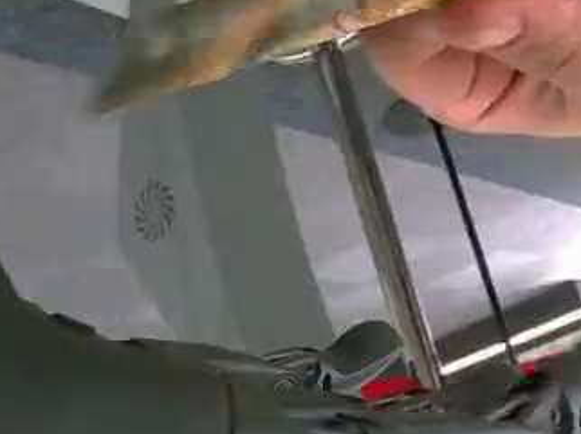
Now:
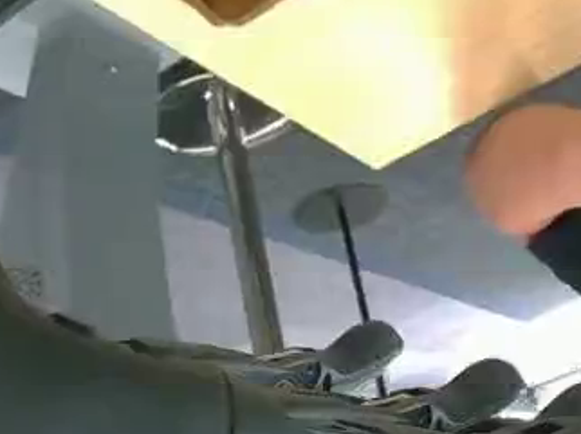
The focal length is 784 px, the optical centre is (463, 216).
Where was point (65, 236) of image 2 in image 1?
[191, 154]
